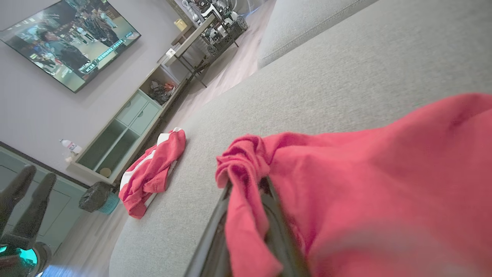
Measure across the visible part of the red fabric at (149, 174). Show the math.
Actual span ≈ 17.3 cm
Opposite edges: (124, 205), (184, 134)
Span in the image = √((184 − 124)² + (205 − 134)²) = 93 px
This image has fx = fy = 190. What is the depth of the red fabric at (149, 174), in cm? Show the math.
Distance from the camera = focal length × actual span ÷ span in the image = 190 × 17.3 ÷ 93 = 35.3 cm
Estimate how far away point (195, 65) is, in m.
3.00
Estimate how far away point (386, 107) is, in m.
0.15
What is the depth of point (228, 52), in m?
2.56
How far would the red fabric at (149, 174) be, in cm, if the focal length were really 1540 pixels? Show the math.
Distance from the camera = focal length × actual span ÷ span in the image = 1540 × 17.3 ÷ 93 = 286.5 cm
